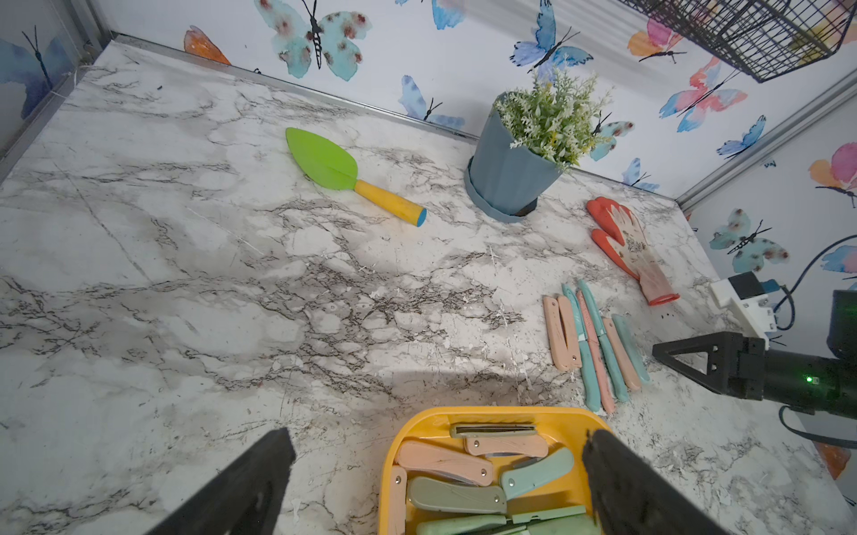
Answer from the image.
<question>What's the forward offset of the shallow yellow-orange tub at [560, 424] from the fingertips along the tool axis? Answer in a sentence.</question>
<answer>In the gripper's forward direction, the gap from the tips to the shallow yellow-orange tub at [560, 424] measures 6.1 inches.</answer>
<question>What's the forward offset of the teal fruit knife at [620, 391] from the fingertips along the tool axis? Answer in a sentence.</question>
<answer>In the gripper's forward direction, the gap from the tips to the teal fruit knife at [620, 391] measures 9.4 inches.</answer>
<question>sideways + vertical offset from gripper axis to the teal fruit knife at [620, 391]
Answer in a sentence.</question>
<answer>In the gripper frame, pointing the fingers straight at the teal fruit knife at [620, 391] calls for a shift of 10.2 inches to the right and 9.3 inches down.</answer>
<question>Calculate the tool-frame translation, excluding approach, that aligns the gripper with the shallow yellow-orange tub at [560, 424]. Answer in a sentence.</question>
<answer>In the tool frame, pointing the fingers straight at the shallow yellow-orange tub at [560, 424] calls for a shift of 5.4 inches to the right and 7.6 inches down.</answer>
